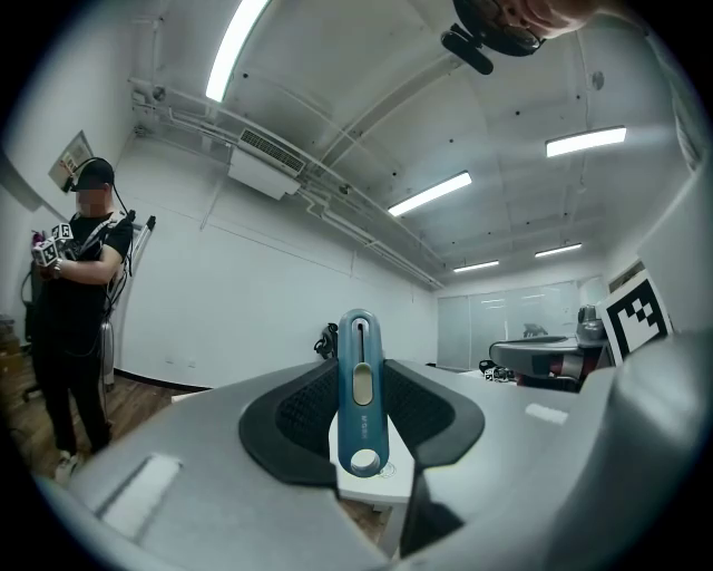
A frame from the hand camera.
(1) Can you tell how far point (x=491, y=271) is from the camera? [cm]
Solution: 364.6
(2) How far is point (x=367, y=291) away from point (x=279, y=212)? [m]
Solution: 1.883
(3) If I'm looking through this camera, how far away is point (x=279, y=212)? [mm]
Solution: 2045
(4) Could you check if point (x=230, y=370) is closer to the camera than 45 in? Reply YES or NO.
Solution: NO
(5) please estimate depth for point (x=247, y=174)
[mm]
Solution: 1585
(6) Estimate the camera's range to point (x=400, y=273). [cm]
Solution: 369.9
